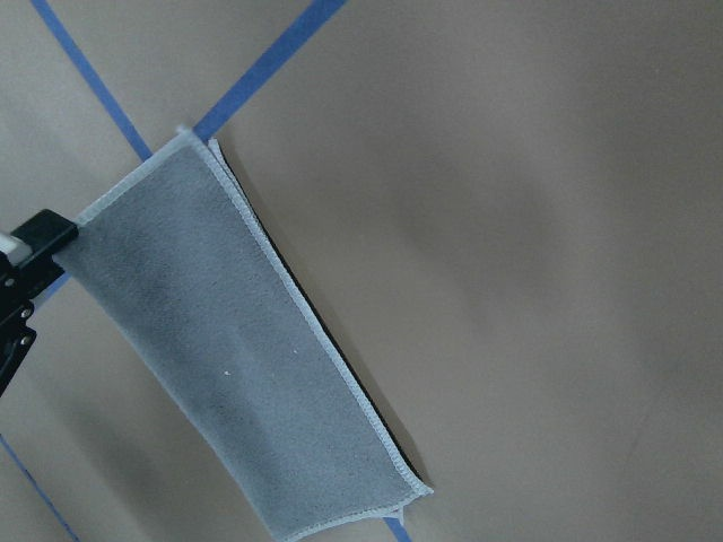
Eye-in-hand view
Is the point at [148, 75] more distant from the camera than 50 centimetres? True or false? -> false
